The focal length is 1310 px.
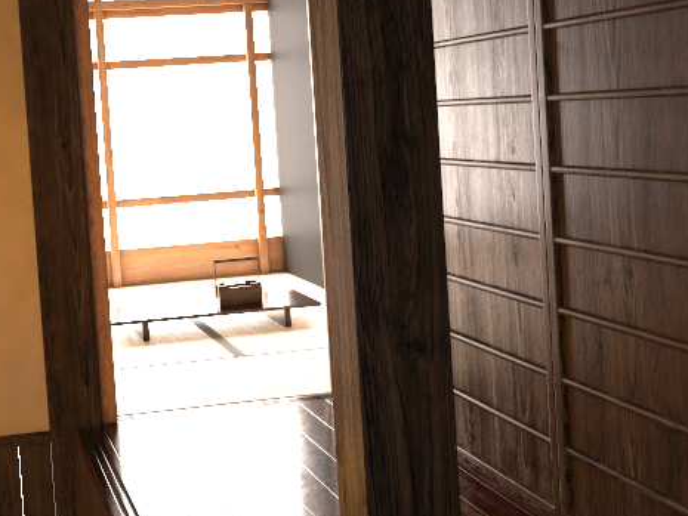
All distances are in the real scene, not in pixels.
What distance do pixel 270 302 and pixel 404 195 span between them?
6.13m

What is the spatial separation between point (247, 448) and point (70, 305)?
38.0 inches

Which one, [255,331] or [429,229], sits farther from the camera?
[255,331]

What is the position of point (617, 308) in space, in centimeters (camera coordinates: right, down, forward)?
(68, 12, 335)

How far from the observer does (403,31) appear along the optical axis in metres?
1.38

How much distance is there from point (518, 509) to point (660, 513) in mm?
766

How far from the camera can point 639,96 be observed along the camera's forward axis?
3112mm

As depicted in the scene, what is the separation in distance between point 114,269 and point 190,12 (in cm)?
195

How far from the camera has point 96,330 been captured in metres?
5.21

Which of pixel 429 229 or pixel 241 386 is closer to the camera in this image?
pixel 429 229

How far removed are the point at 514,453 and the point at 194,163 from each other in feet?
33.1

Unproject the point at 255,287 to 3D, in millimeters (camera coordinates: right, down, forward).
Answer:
(-509, 168, 7504)

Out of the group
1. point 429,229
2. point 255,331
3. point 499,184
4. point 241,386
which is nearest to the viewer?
point 429,229

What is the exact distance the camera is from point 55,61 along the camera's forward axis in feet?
16.6

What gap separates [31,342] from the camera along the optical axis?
16.8ft

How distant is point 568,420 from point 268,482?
1128 millimetres

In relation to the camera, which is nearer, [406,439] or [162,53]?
[406,439]

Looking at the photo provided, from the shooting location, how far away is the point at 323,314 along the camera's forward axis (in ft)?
25.3

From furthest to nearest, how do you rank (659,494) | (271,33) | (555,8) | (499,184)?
1. (271,33)
2. (499,184)
3. (555,8)
4. (659,494)

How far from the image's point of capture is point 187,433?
5.04 meters

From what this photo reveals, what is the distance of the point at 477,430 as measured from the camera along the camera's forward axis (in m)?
4.33

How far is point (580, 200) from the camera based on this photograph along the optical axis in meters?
3.48

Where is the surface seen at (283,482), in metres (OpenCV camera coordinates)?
(-0.20, 0.73, 4.34)
